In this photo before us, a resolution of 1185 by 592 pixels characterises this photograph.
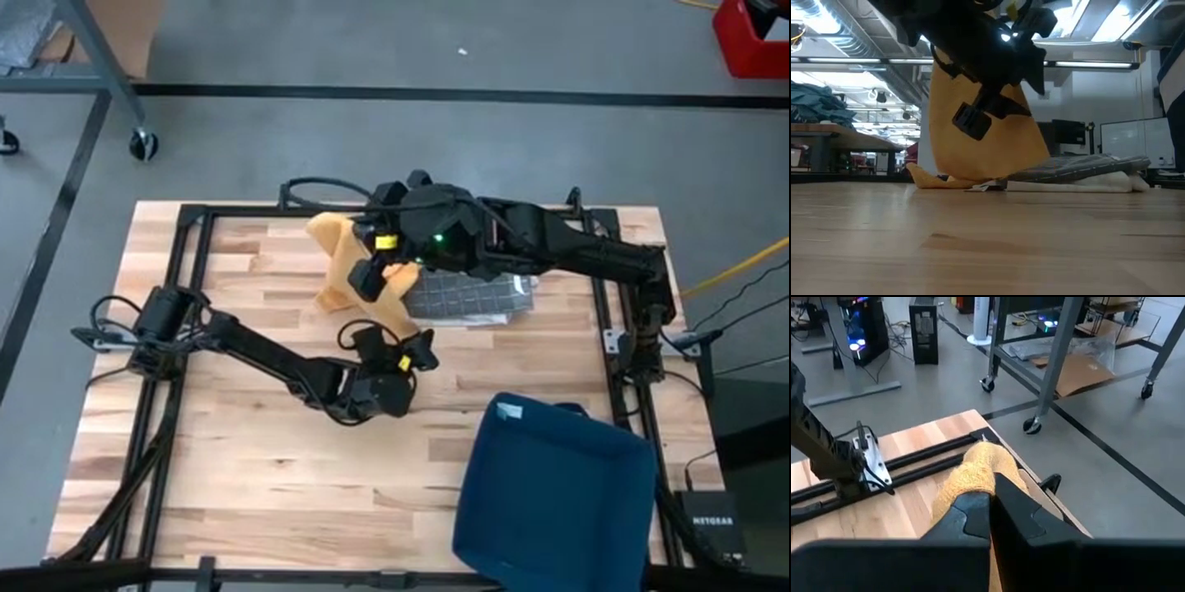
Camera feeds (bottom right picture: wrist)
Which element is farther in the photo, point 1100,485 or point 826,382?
point 826,382

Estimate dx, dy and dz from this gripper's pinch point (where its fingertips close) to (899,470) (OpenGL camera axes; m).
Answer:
(-0.219, -0.046, -0.526)

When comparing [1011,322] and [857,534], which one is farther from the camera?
[1011,322]

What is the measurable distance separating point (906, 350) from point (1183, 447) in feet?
8.446

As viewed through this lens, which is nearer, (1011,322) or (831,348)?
(831,348)

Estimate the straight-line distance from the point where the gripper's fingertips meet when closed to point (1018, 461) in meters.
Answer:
0.580

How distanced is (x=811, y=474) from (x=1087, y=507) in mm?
1393

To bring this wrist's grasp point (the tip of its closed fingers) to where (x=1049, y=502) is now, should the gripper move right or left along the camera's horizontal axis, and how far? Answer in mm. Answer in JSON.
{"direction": "right", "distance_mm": 131}

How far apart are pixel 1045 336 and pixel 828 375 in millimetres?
1897

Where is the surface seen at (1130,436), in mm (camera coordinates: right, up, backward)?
(1030, 58, -2040)

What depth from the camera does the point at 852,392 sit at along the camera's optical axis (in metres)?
2.045

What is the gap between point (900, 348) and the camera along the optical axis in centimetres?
276.1

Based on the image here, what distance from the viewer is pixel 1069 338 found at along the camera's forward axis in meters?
1.452

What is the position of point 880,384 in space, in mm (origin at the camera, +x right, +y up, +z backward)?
(-918, 517, -2192)

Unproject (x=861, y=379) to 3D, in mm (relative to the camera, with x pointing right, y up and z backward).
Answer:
(-1129, 585, -2273)

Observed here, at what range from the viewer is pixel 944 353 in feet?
9.070

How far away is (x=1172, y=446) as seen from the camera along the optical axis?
200.1 cm

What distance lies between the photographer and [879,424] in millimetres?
1865

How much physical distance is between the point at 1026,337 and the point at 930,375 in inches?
36.32

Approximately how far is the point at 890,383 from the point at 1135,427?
1.989 m

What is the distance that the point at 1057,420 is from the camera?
2094 millimetres

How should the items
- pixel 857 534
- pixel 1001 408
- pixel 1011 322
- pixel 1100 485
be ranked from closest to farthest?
pixel 857 534
pixel 1100 485
pixel 1001 408
pixel 1011 322

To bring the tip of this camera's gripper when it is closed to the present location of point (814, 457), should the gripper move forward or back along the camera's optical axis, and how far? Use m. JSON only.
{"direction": "forward", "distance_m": 0.295}

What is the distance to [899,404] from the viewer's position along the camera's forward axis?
206.0 cm

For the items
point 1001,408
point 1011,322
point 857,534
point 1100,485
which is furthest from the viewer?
point 1011,322

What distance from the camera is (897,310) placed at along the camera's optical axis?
3.483 meters

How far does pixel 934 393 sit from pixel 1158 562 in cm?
227.7
